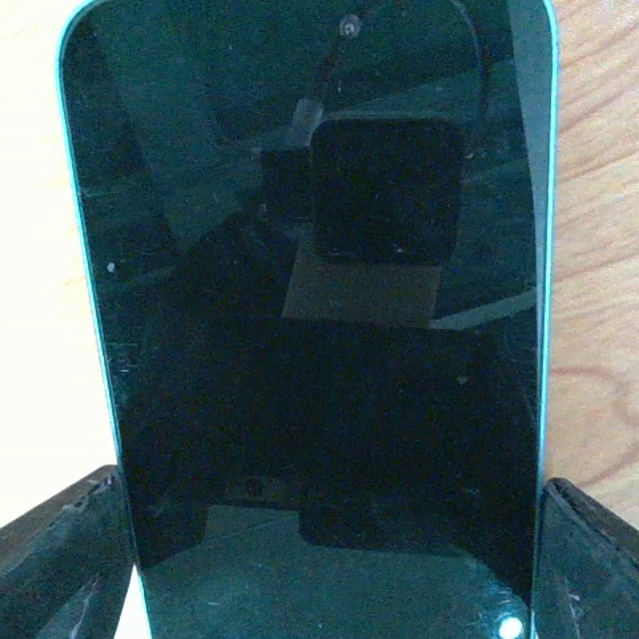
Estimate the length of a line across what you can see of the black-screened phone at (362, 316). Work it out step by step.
Real span ≈ 6.8 cm
Opposite edges: (97, 320), (538, 315)
Span in the image = √((538 - 97)² + (320 - 315)²) = 441 px
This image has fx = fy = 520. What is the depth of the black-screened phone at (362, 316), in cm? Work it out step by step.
Distance from the camera = focal length × real span / span in the image = 520 × 6.8 / 441 = 8.0 cm
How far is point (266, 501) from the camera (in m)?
0.09
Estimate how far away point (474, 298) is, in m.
0.08
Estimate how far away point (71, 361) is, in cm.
11.1
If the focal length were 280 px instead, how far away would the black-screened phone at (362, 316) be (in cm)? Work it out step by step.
Distance from the camera = focal length × real span / span in the image = 280 × 6.8 / 441 = 4.3 cm
